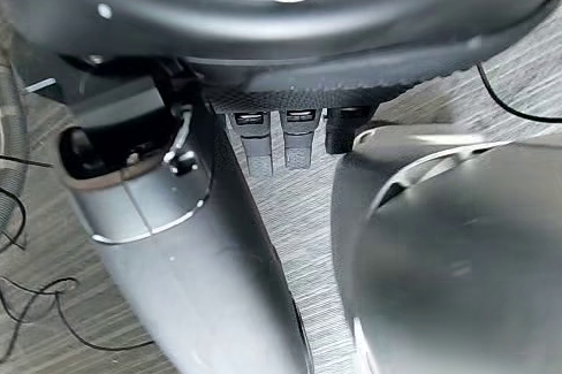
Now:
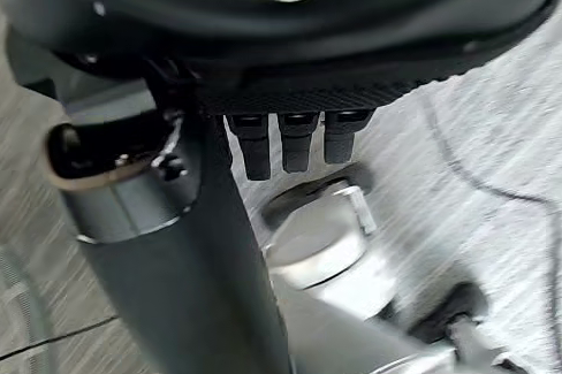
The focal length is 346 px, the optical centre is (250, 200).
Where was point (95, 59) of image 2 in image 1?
on the gripper
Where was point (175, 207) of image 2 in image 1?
on the gripper
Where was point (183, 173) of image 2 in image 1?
on the gripper
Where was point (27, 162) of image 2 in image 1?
out of view
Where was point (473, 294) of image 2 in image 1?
hidden
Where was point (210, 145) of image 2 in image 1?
on the gripper
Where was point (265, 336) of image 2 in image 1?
on the gripper
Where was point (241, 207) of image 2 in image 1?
on the gripper
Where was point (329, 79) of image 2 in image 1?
on the gripper
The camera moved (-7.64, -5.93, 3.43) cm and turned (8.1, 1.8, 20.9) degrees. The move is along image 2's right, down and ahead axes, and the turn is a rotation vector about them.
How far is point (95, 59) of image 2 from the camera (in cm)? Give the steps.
Same point in image 1: it moves with the camera, so can't triangulate
Depth by eye: about 5.7 cm
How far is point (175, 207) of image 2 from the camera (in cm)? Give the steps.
Same point in image 1: it moves with the camera, so can't triangulate
Depth by eye: about 6.9 cm
